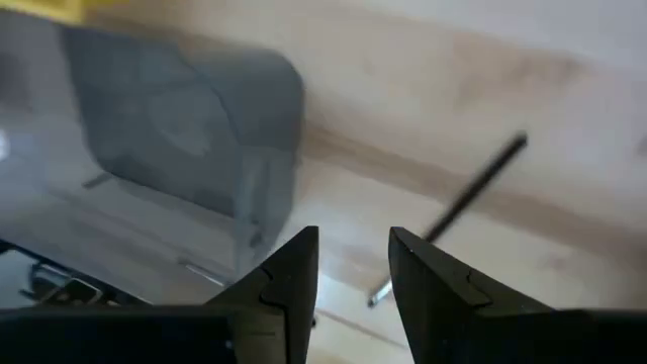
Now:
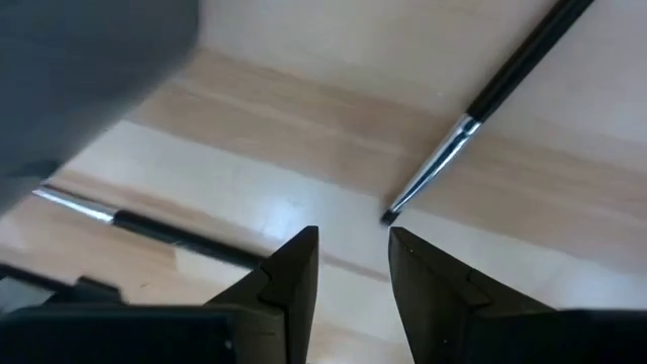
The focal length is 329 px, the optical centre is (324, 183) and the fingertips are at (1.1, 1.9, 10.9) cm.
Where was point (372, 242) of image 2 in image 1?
[364, 315]
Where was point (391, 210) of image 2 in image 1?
[373, 301]
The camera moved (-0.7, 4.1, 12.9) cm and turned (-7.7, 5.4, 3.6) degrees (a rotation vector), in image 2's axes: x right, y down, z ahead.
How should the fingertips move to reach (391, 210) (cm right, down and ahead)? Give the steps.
Match in image 1: (373, 301)
Lens distortion: small
Corrected for the turn = (373, 301) rotated by (7.7, -5.4, -3.6) degrees = (346, 250)
Shift in x = 346 - 391 = -45 px
Pixels from centre = 346 - 324 = 22 px
Depth = (focal length * move right - pixels from centre * move ahead) / shift = (329 * (-0.7) - 22 * 12.9) / (-45) = (-230.3 - 283.8) / (-45) = -514.1 / (-45) = 11.4 cm
Right of the camera = (x - centre x) * depth / focal length = (391 - 324) * 11.4 / 329 = 2.3 cm
Down from the camera = (y - centre y) * depth / focal length = (210 - 183) * 11.4 / 329 = 0.9 cm
Offset = (right, down, depth) - fingertips = (2.3, 0.9, 11.4) - (1.1, 1.9, 10.9) = (1.2, -1.0, 0.5) cm
Is that point where the fingertips would close? maybe
